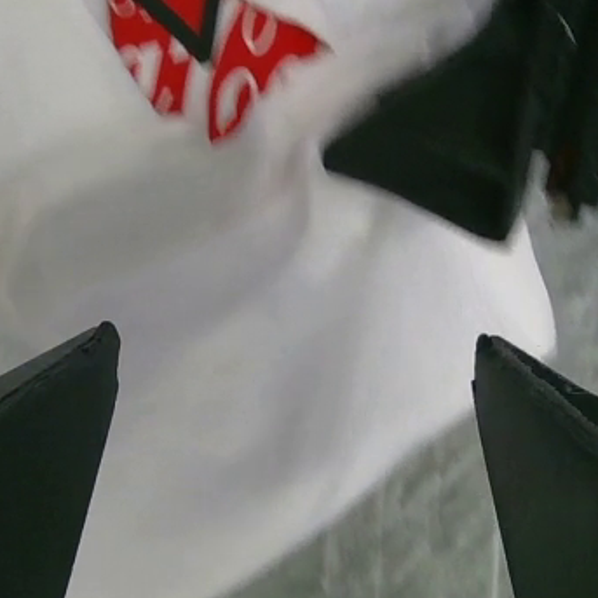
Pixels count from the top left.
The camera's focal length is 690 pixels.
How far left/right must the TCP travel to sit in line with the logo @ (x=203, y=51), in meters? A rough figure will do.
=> left 0.04
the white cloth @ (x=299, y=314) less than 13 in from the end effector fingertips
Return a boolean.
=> true
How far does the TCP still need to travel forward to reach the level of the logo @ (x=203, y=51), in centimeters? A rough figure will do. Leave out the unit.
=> 15
